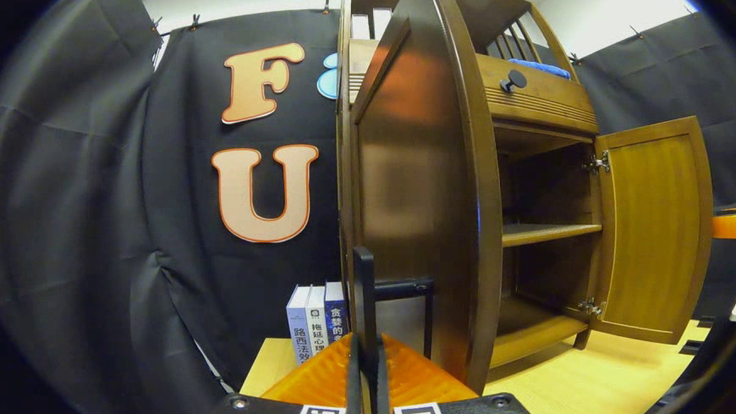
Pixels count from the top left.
From the camera's viewpoint, the closer of point <525, 188> and point <574, 296> is point <574, 296>.
The camera is separated from point <549, 253> by 0.62 meters.
Seen from the camera, of point <354, 76> and point <176, 119> the further one is point <176, 119>.
Seen from the camera, point <516, 289> lies at a depth of 0.77 meters.
The camera sees point <510, 51> at a depth of 0.64 meters.
